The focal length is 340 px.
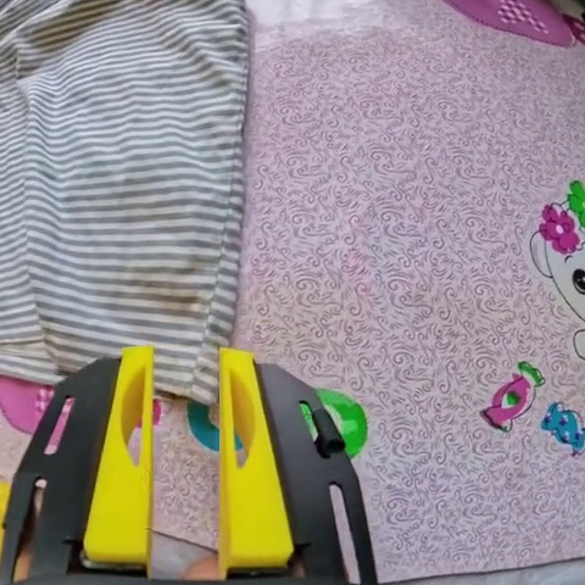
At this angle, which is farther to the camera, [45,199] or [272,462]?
[45,199]

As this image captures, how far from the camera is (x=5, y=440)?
0.184m

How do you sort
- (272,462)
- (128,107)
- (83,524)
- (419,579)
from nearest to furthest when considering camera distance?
(83,524) < (272,462) < (419,579) < (128,107)

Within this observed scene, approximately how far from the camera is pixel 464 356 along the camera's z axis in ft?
0.588

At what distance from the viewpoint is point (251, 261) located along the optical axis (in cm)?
19.3

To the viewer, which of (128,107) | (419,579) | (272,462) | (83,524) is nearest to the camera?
(83,524)

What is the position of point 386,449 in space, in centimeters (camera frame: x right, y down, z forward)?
(5.4, 7.9, 17.1)

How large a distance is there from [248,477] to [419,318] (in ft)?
0.466

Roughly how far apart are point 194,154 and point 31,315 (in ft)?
0.532

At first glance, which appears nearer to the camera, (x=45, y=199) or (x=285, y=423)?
(x=285, y=423)

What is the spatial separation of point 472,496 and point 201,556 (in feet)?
0.564

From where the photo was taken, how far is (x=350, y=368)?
0.593 feet

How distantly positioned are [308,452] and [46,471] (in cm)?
6.2

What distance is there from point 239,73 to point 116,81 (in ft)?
0.311

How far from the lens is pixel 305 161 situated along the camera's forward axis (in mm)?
200

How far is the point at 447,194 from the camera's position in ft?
0.632

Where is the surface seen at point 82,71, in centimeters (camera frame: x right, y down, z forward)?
(-15.3, -19.2, 21.6)

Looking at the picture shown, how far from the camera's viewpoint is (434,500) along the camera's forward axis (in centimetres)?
16.7

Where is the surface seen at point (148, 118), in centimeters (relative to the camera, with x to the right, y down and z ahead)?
(-9.0, -12.3, 20.7)

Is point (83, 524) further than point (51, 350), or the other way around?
point (51, 350)

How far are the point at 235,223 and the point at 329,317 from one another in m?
0.074

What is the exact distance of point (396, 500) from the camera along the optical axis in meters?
0.166

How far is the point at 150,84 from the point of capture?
0.696ft
